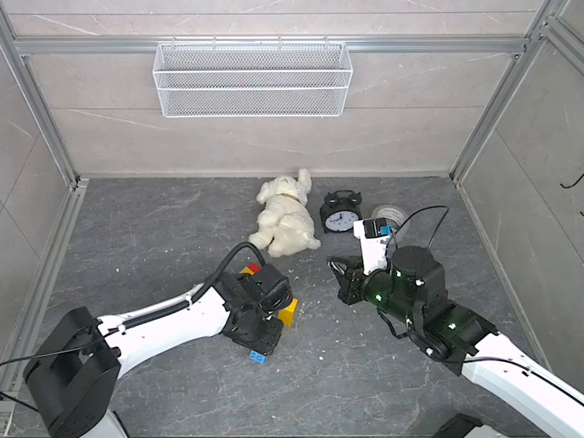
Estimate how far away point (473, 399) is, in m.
0.829
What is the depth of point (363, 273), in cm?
67.4
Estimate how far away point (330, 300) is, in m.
0.975
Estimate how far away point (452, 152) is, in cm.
121.7
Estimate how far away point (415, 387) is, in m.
0.846
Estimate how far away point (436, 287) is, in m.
0.564
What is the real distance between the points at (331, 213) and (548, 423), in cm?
63.4
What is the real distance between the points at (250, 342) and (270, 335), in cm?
4.0
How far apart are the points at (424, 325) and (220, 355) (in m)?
0.468
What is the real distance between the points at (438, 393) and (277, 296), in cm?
44.9
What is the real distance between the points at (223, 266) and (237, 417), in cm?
37.5
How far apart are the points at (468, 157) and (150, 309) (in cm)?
107.8
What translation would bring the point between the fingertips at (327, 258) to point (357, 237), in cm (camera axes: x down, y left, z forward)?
-4.5, -3.5, -7.9
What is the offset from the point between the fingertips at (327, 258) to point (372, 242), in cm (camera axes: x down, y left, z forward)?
-3.9, -5.4, -9.9
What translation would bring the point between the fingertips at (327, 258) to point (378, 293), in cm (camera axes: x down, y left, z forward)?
4.2, -5.8, -11.9
